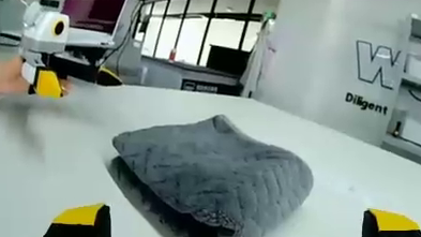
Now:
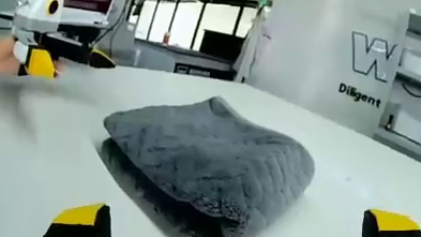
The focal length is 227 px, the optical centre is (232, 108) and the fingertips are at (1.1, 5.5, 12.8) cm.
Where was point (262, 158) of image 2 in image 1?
[260, 172]
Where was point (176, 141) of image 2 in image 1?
[179, 158]
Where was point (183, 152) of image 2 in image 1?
[186, 170]
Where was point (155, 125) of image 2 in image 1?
[160, 146]
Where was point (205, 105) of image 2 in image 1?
[208, 123]
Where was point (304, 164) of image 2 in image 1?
[303, 178]
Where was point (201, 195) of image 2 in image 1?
[201, 207]
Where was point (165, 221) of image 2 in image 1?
[169, 231]
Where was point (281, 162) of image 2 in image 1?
[277, 176]
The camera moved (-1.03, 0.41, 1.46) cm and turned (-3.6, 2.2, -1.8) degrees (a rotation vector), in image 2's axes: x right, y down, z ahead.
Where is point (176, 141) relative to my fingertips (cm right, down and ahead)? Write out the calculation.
Match in image 1: (179, 158)
Lens distortion: small
Corrected for the turn = (179, 158) rotated by (3.6, -2.2, 1.8) degrees = (169, 142)
Disparity in x = 169 - 176 = -7 px, too small to triangulate
Depth by eye ≈ 18.7 cm
Right of the camera = (x - centre x) * depth / focal length = (176 - 232) * 18.7 / 227 = -4.6 cm
Down from the camera = (y - centre y) * depth / focal length = (141 - 108) * 18.7 / 227 = 2.7 cm
Offset = (right, down, depth) - fingertips = (-4.6, 2.7, 18.7) - (1.1, 5.5, 12.8) = (-5.7, -2.8, 5.9) cm
If I closed now, would that point be between the fingertips? no
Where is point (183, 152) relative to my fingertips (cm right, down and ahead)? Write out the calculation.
Match in image 1: (186, 170)
Lens distortion: small
Corrected for the turn = (186, 170) rotated by (3.6, -2.2, 1.8) degrees = (176, 154)
Disparity in x = 176 - 183 = -7 px, too small to triangulate
Depth by eye ≈ 17.3 cm
Right of the camera ≈ -3.8 cm
Down from the camera ≈ 3.5 cm
Offset = (right, down, depth) - fingertips = (-3.8, 3.5, 17.3) - (1.1, 5.5, 12.8) = (-4.9, -2.0, 4.5) cm
If I closed now, would that point be between the fingertips? no
